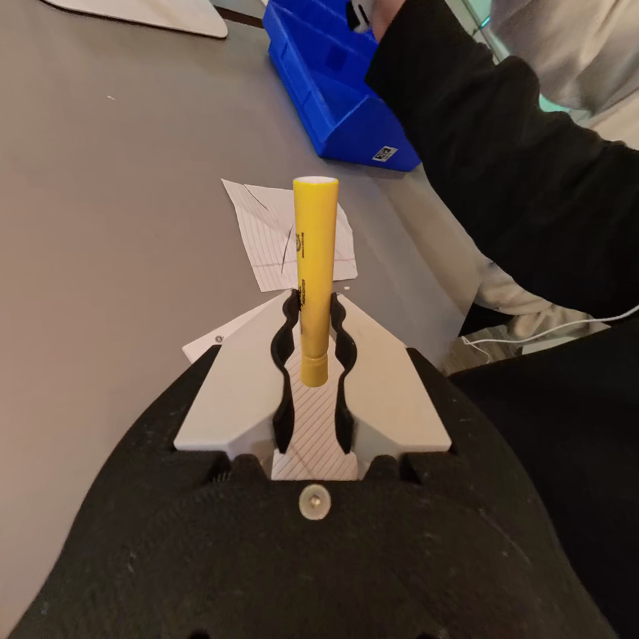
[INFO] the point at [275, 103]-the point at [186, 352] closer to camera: The point at [186, 352].
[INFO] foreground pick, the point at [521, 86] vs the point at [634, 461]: The point at [634, 461].
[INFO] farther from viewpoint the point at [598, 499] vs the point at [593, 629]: The point at [598, 499].
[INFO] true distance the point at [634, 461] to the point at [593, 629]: 196 mm.
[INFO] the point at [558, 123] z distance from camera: 235 mm.
